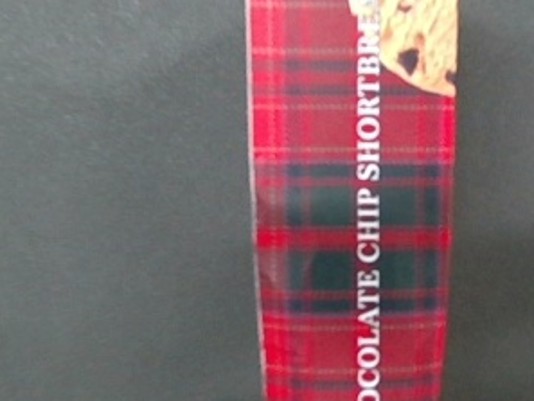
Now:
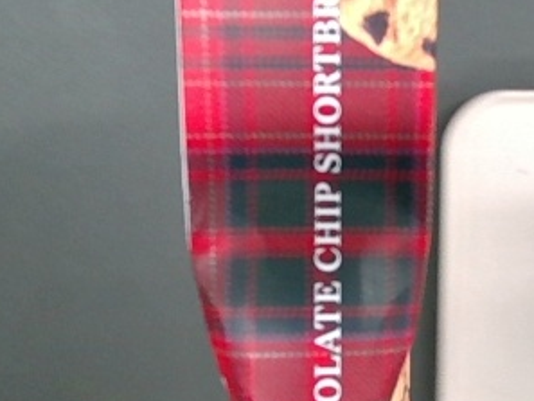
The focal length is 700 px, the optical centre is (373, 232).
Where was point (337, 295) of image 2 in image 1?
moved
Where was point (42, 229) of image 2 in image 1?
[72, 199]
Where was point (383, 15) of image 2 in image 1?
moved
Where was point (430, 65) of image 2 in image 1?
moved
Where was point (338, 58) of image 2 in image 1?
moved
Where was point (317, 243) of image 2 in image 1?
moved
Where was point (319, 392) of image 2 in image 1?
moved
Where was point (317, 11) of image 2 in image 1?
moved
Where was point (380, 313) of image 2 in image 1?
moved
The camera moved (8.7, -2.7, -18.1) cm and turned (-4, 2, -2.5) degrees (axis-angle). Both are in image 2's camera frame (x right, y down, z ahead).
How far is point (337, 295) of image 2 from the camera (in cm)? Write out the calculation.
Match in image 1: it moved, so can't triangulate
Estimated depth ≈ 11.5 cm
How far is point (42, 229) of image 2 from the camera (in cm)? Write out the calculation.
Match in image 1: (72, 199)
Lens distortion: small
Without the rotation = (72, 199) rotated by (4, -2, 2.5) degrees = (43, 135)
Parallax in y = 135 - 229 = -94 px
Pixels from centre = 135 - 232 = -97 px
Depth = (focal length * move down - pixels from centre * move ahead) / parallax = (700 * (-2.7) - (-97) * (-18.1)) / (-94) = (-1890 - 1755.7) / (-94) = -3645.7 / (-94) = 38.8 cm
